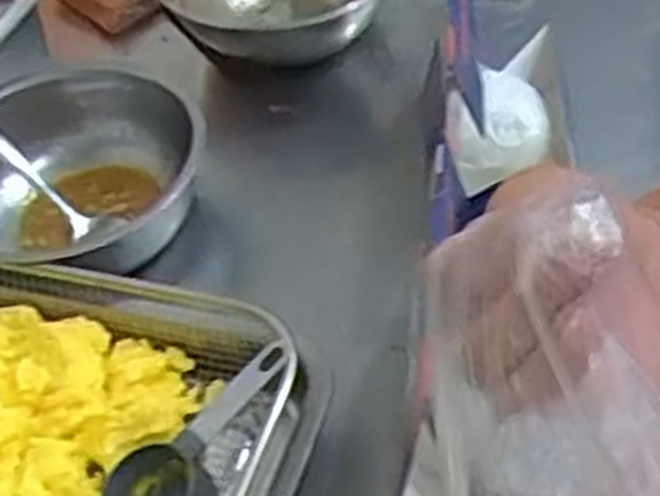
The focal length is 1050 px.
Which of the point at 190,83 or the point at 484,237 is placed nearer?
the point at 484,237

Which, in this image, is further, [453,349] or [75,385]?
[75,385]

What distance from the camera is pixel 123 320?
0.650 metres

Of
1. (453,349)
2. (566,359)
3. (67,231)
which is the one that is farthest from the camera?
(67,231)

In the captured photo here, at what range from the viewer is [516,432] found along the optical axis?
0.272 metres

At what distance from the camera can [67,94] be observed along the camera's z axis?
2.623 feet

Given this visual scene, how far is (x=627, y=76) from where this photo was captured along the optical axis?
0.923m

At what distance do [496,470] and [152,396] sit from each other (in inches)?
14.62

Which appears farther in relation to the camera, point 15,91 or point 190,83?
point 190,83

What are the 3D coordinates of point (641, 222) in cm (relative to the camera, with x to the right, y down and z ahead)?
(11.8, -1.0, 38.9)

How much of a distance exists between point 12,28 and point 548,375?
0.614 m

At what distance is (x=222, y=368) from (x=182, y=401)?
3.2cm

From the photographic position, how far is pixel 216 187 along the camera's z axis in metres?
0.757

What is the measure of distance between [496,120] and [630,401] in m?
0.462

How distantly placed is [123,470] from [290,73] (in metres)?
0.367

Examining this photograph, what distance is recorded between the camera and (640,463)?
253 mm

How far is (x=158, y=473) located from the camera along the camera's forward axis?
0.587m

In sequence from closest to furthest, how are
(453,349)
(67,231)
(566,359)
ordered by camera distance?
(566,359)
(453,349)
(67,231)

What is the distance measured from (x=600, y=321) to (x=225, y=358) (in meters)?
0.395

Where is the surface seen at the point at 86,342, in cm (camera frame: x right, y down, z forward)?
(-14.3, 5.6, 64.0)

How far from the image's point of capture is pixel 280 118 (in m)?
0.814

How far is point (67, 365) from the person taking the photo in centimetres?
62.4

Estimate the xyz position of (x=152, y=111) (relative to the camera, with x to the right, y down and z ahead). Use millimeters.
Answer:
(-125, -96, 769)
